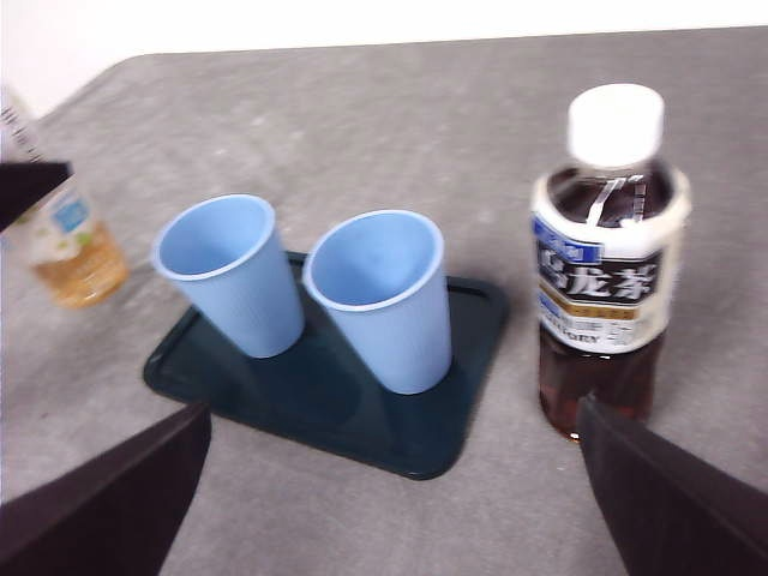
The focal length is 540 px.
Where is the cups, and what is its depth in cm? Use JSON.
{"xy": [227, 276], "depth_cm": 34.2}
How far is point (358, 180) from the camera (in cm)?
55.0
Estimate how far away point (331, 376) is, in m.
0.391
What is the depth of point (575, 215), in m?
0.207
